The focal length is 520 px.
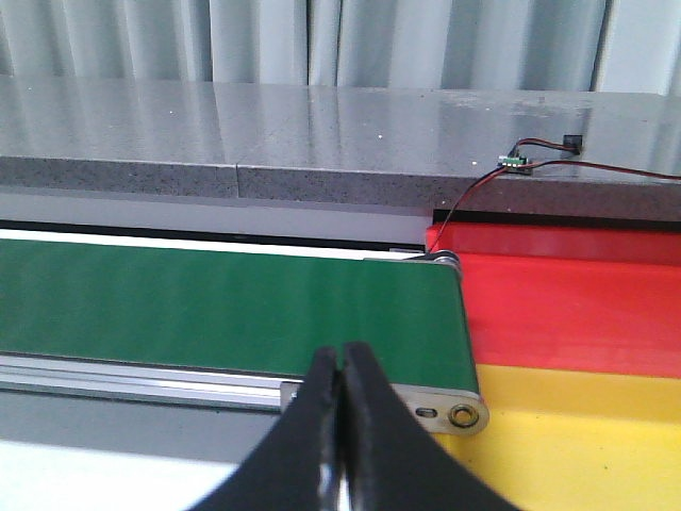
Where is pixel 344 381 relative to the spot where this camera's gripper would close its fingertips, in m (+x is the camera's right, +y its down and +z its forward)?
(-0.002, -0.007, -0.021)

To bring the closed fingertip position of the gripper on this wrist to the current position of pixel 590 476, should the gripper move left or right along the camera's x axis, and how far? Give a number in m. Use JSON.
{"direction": "right", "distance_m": 0.149}

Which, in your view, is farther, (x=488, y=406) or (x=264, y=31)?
(x=264, y=31)

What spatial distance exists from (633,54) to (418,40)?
0.41 meters

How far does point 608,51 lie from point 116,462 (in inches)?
42.13

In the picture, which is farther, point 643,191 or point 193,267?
point 643,191

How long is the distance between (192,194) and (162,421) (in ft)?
1.01

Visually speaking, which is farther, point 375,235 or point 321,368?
point 375,235

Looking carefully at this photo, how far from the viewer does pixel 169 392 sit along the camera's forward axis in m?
0.31

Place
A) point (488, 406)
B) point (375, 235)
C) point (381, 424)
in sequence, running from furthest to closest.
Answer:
point (375, 235) → point (488, 406) → point (381, 424)

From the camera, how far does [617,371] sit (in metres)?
0.36

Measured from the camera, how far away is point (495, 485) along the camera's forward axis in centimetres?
31.3

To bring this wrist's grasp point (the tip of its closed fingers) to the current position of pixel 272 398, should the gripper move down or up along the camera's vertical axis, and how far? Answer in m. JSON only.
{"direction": "down", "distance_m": 0.057}

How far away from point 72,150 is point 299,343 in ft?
1.53

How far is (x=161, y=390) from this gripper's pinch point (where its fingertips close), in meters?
0.23

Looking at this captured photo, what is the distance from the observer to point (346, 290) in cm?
38.5

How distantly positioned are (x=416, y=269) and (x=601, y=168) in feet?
0.92

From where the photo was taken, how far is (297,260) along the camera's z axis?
426 millimetres

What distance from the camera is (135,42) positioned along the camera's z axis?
112.7 centimetres

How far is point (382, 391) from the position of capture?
91mm

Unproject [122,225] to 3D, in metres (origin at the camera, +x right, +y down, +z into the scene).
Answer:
(-0.266, -0.023, 0.655)

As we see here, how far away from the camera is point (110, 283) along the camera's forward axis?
39.3 centimetres

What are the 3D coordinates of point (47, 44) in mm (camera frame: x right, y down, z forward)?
(-651, -448, 1190)

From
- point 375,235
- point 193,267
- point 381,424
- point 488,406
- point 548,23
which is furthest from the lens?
point 548,23

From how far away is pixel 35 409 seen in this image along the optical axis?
371mm

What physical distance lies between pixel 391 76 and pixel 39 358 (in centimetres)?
94.3

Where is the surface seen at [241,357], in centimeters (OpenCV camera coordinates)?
(-5.7, 6.8, 31.3)
